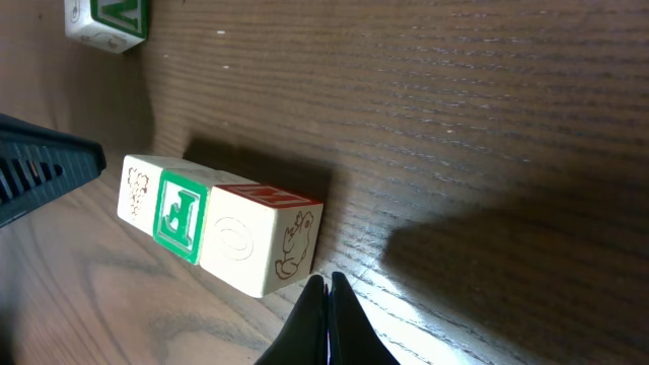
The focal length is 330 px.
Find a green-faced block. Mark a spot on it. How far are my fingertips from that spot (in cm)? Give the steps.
Where the fingertips would meet: at (320, 302), depth ≈ 9.5 cm
Green-faced block: at (178, 219), depth ≈ 12.3 cm
Ahead = object depth - fingertip depth = 12.3 - 9.5 = 2.8 cm
Right of the fingertips ≈ -5.3 cm
Down from the fingertips ≈ -2.0 cm
Straight-line distance = √(ahead² + right² + down²) = √(2.8² + (-5.3)² + (-2.0)²) = 6.3 cm
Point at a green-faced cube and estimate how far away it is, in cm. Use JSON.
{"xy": [104, 21], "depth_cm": 17.1}
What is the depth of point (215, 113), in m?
0.157
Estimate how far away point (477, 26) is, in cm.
9.6
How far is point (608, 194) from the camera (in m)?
0.080
